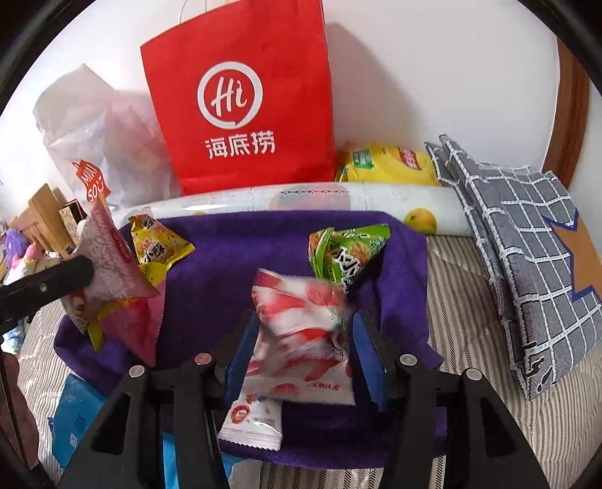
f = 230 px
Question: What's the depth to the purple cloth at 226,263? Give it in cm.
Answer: 22.5

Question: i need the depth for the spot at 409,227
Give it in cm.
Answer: 22.0

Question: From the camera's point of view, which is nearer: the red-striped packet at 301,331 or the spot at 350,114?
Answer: red-striped packet at 301,331

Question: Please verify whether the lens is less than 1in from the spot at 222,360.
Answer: No

